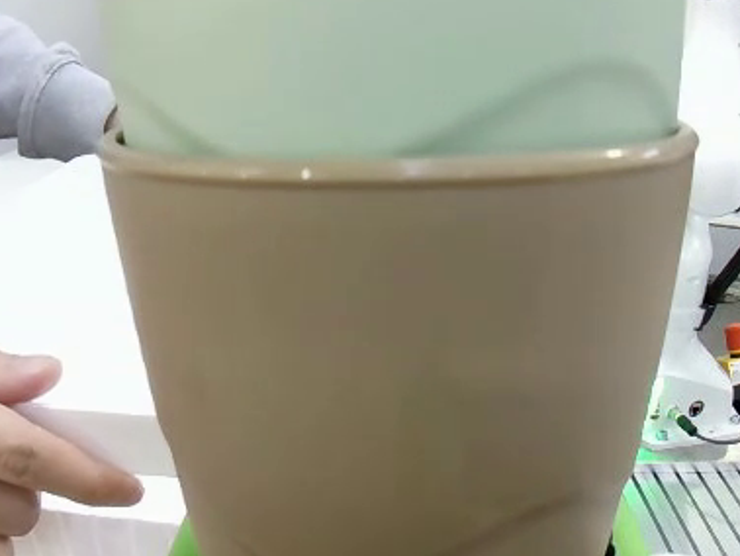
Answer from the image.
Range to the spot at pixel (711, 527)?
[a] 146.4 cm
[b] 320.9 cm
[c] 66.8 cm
c
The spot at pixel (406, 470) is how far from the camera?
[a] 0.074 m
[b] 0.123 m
a
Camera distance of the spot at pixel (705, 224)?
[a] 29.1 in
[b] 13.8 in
a
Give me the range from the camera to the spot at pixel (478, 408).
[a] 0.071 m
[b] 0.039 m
a
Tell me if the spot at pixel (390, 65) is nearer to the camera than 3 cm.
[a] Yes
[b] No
b
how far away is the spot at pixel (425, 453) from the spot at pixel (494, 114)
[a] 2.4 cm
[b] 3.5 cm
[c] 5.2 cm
b
